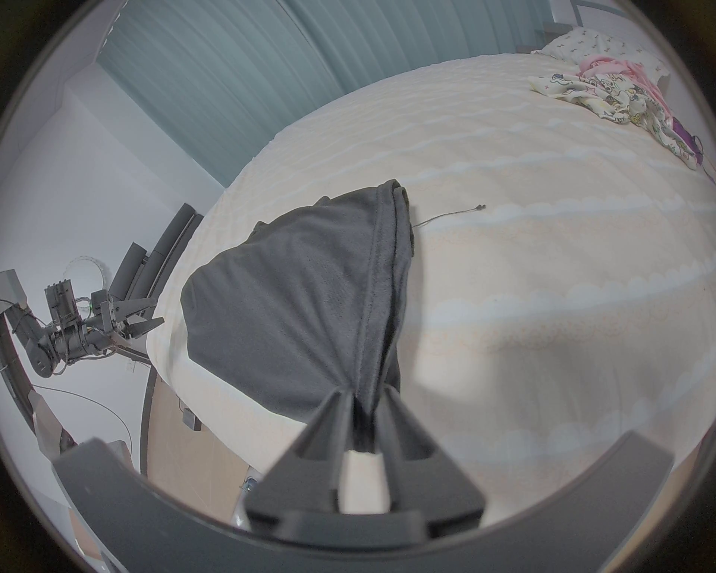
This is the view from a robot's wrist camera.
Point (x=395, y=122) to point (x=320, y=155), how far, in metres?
0.162 m
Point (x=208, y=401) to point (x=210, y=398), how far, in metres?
0.006 m
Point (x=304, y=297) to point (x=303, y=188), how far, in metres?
0.218 m
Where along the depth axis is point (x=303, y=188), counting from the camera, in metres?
0.295 m
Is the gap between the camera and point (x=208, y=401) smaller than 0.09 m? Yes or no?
No
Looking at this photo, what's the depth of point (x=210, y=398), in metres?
0.170 m
